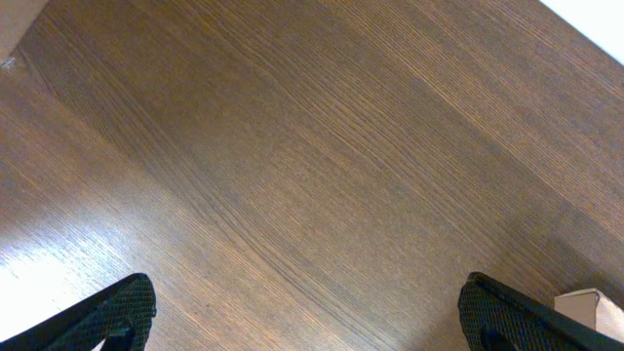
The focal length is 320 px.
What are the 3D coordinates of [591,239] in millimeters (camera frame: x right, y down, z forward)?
(307, 69, 347)

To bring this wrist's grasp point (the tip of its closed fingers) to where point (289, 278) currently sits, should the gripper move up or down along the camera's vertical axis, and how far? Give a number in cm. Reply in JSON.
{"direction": "down", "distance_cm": 8.2}

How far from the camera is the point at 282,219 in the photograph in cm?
36.0

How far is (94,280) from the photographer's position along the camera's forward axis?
1.214 ft

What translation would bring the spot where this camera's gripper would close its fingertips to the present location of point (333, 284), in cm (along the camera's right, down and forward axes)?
(2.4, 8.8, 26.3)

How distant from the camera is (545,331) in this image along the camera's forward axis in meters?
0.06

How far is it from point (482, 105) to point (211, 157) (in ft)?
1.02

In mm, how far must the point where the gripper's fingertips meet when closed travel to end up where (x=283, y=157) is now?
272

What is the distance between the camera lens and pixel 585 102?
1.131 ft

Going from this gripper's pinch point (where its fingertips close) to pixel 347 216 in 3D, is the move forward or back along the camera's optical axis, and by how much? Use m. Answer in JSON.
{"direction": "forward", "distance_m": 0.261}

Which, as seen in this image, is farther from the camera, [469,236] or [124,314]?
[469,236]

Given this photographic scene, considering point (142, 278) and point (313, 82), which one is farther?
point (313, 82)

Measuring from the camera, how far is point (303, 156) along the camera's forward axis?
35.8 cm

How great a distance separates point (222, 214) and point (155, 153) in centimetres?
10.5

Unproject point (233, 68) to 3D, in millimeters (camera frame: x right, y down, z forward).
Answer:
(-92, -123, 360)

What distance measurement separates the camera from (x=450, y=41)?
1.147ft

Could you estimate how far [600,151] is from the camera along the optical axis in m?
0.34

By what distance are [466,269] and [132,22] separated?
476 mm

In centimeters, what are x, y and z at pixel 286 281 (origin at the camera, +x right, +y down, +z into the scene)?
(-3.1, 11.9, 36.0)

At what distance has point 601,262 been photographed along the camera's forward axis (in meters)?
0.35

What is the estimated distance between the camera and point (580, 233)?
1.138 feet

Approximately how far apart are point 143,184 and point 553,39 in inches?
19.25

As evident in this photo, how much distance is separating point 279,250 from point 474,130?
25.6 centimetres

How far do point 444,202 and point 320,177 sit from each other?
141 millimetres
